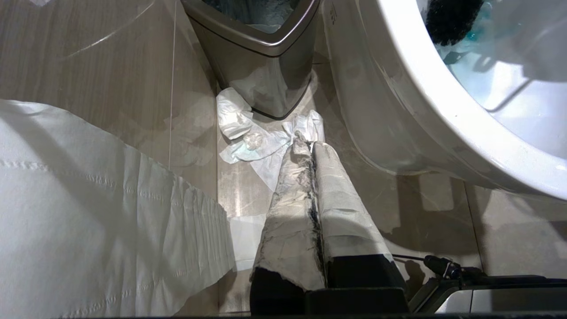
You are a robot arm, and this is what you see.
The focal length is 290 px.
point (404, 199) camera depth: 691 millimeters
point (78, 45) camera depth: 271 millimeters
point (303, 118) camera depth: 729 millimeters
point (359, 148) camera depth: 722 millimeters
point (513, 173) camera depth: 230 millimeters
